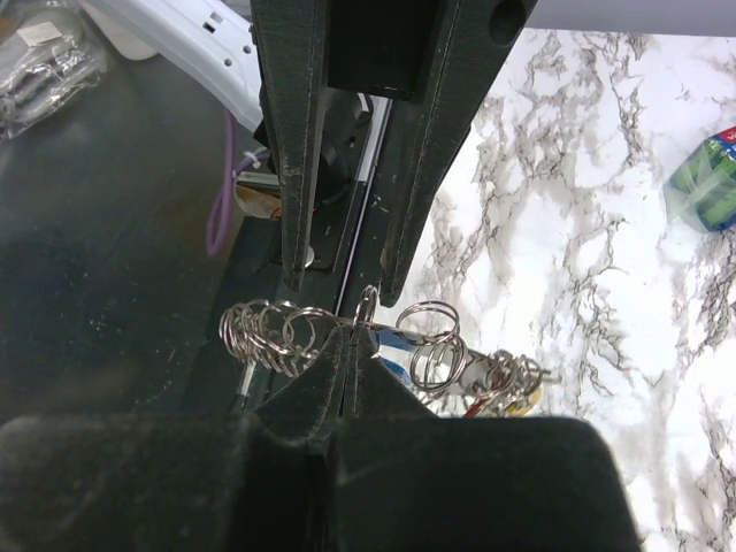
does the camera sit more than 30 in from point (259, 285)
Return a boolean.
false
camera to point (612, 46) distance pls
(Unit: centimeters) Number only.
51.3
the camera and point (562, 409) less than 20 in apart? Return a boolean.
true
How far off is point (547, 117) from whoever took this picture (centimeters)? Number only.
49.0
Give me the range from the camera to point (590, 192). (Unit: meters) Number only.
0.451
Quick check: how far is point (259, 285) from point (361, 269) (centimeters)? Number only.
10.6
